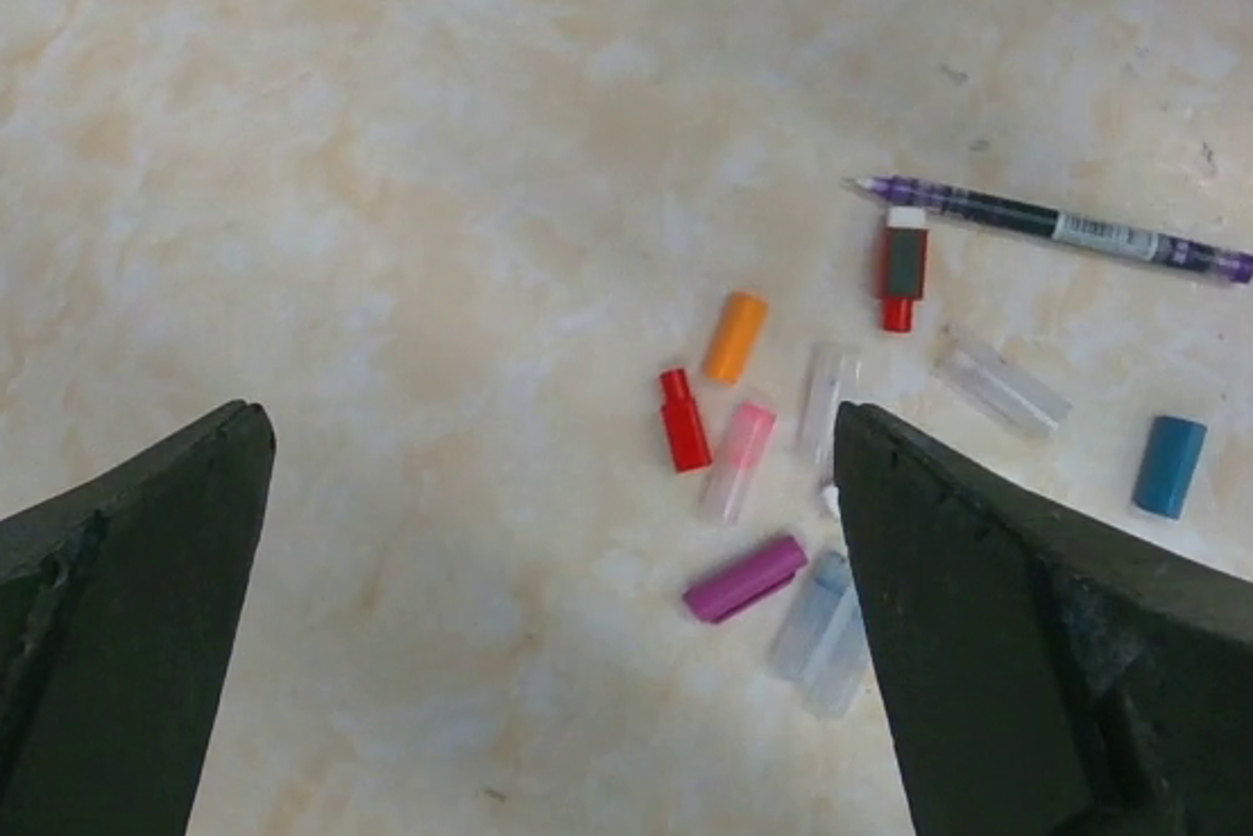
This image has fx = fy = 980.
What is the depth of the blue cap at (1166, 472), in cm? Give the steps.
True size ≈ 3.0 cm
Opposite edges: (1155, 514), (1181, 420)
Apparent size = sqrt((1181 - 1155)^2 + (514 - 420)^2) = 98 px
Depth = focal length * true size / apparent size = 980 * 3.0 / 98 = 30.0 cm
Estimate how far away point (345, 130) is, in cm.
37.0
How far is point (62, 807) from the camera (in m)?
0.09
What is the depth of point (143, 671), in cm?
10.3
